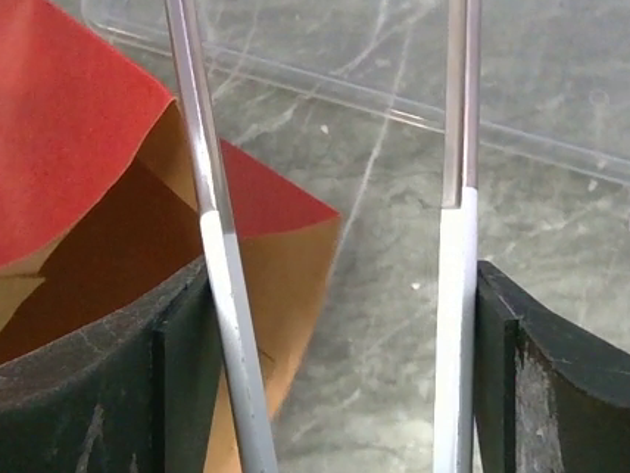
For this image, determine the depth of pixel column 477, row 304. Measure in cm. Answer in JSON.
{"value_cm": 12.1}
Pixel column 477, row 304 is how far from pixel column 415, row 31? Measure in cm. Answer in JSON.
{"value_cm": 30.0}
Report the depth value at pixel column 483, row 39. Measure in cm. Answer in JSON.
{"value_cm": 37.5}
